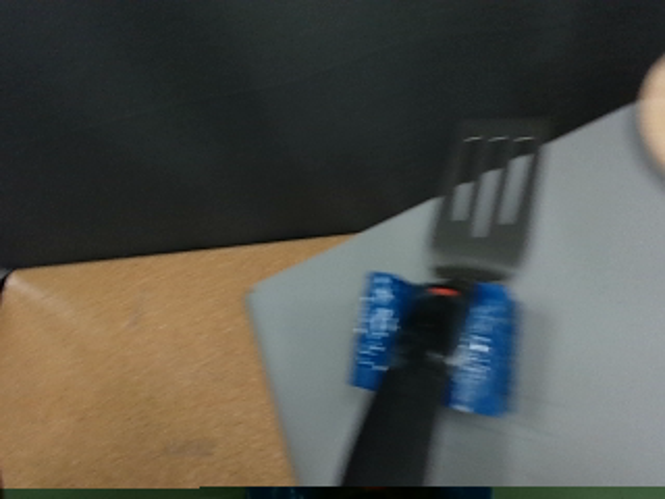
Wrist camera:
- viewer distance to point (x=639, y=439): 21.5 centimeters
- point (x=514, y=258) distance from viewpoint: 25.9 centimeters
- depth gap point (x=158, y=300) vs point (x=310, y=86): 17.4 centimeters
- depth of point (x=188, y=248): 65.3 centimeters
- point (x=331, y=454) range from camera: 24.7 centimeters
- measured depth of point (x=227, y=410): 55.1 centimeters
